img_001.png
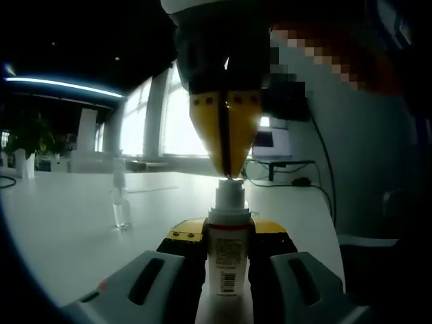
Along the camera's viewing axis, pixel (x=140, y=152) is 2690 mm out.
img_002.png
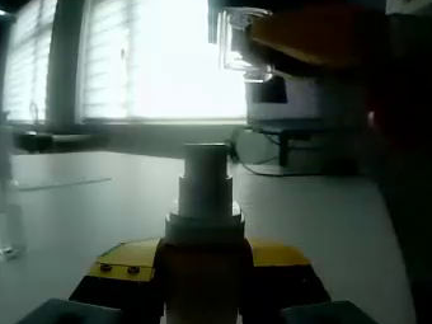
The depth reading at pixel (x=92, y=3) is 1971 mm.
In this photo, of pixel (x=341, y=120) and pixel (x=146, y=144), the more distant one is pixel (x=146, y=144).
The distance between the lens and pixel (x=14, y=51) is 2802 mm.
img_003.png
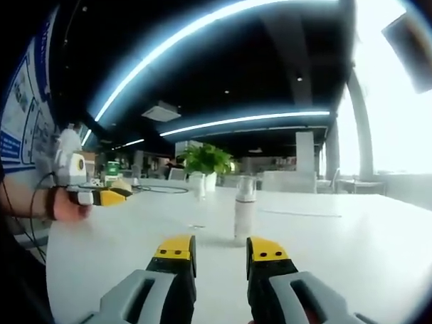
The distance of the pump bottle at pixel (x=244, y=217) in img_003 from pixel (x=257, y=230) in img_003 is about 103 mm.
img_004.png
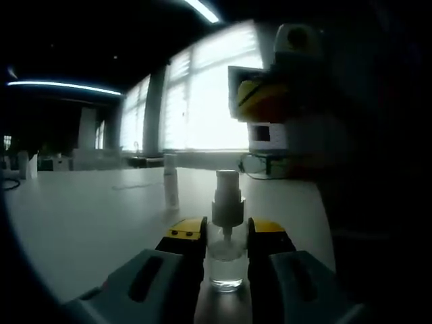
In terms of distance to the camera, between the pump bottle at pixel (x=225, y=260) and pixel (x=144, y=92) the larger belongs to pixel (x=144, y=92).
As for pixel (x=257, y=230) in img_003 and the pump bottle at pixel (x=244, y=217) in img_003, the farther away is pixel (x=257, y=230) in img_003.
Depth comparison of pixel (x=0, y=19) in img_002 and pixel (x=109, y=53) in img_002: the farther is pixel (x=0, y=19) in img_002.
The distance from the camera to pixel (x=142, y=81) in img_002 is 1721 mm.
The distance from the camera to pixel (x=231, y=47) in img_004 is 1434 mm.
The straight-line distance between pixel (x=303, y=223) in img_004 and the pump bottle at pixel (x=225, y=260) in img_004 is 197 mm.
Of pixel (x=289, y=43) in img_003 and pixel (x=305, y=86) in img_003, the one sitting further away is pixel (x=305, y=86) in img_003.
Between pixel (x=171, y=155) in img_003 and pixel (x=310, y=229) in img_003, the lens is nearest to pixel (x=310, y=229) in img_003.
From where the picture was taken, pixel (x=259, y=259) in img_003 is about 71 mm away.
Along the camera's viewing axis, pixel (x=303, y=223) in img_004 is 209 mm out.
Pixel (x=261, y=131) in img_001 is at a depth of 992 mm.
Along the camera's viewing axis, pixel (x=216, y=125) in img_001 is 88 mm out.
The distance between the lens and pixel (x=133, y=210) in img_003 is 392 mm.
